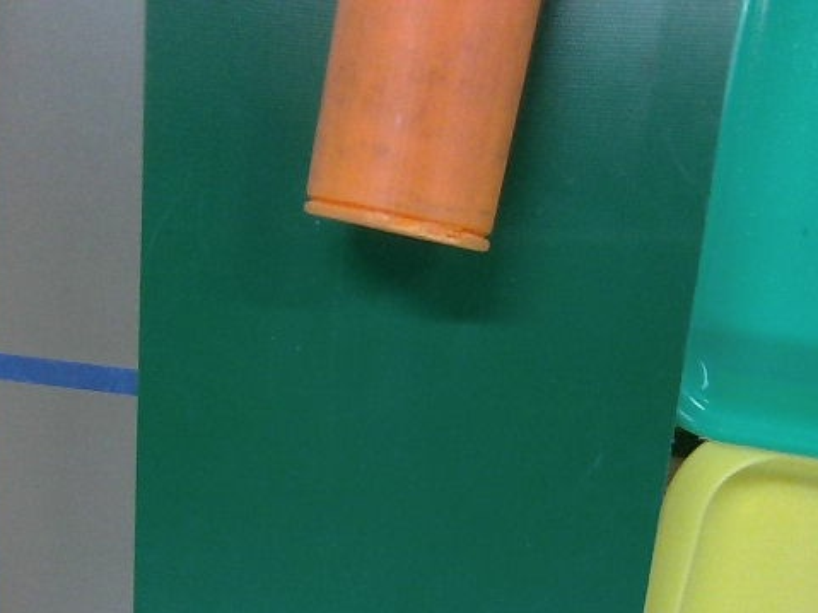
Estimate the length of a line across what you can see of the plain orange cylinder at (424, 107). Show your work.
Physical size ≈ 4.4 cm
Edges: (325, 86), (512, 126)
Apparent size = √((512 − 325)² + (126 − 86)²) = 191 px
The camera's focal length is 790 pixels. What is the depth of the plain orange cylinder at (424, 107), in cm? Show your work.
Depth = focal length × physical size ÷ apparent size = 790 × 4.4 ÷ 191 = 18.2 cm
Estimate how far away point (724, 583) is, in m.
0.30
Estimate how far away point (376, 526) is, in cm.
22.7
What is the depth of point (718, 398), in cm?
25.5
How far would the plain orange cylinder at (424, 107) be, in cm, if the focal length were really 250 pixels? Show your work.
Depth = focal length × physical size ÷ apparent size = 250 × 4.4 ÷ 191 = 5.8 cm
